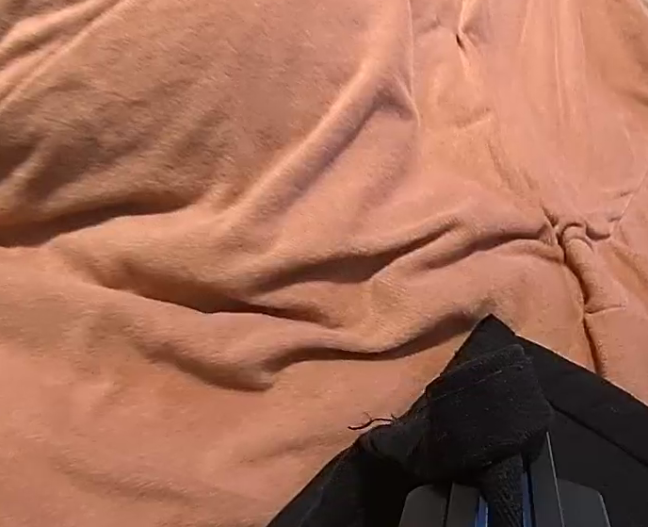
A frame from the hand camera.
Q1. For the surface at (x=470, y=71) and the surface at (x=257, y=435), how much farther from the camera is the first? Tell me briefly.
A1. Close to 143 mm.

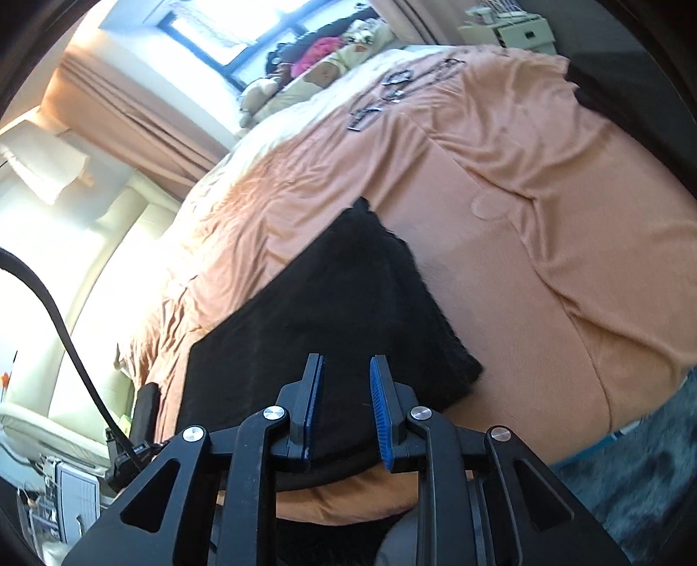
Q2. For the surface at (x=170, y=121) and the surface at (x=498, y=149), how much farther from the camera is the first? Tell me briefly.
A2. Close to 849 mm.

